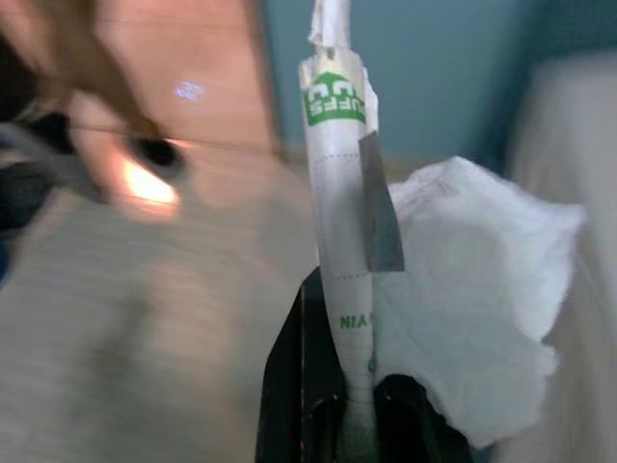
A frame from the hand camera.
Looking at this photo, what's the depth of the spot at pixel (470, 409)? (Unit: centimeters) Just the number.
6.9
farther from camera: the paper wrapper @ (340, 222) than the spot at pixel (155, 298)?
no
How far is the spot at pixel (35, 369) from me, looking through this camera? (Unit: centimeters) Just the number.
84.1
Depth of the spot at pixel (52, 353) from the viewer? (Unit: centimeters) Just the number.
85.7
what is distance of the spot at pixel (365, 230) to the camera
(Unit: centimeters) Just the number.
6.8
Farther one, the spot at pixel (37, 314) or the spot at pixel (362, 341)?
spot at pixel (37, 314)
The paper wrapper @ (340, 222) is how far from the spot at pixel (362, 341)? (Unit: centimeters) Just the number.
2.2
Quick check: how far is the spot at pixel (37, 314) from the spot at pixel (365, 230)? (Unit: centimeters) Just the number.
107.2
